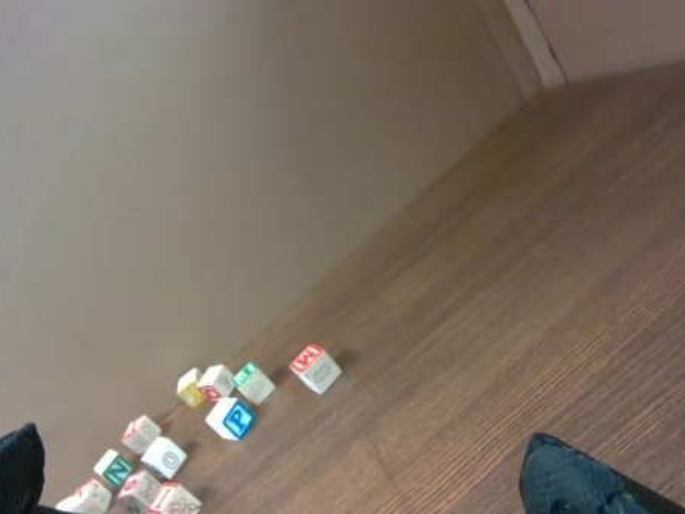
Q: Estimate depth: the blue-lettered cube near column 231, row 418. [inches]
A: 19.3
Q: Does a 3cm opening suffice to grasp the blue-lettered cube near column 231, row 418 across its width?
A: No
